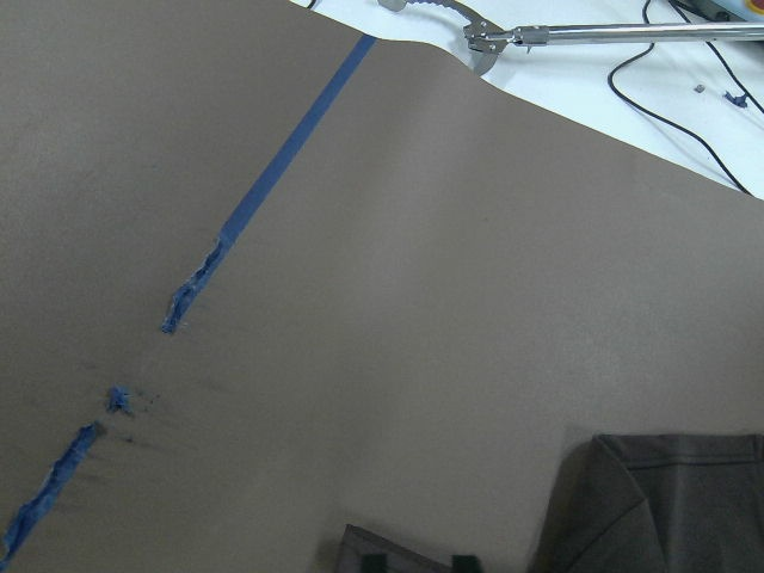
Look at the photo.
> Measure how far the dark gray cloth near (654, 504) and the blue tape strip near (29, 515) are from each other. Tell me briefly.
About 26.4 cm, straight-line.
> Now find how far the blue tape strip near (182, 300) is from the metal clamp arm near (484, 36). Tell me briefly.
Approximately 44.1 cm.
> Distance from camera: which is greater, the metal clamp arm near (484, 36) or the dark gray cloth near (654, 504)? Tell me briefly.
The farther one is the metal clamp arm.
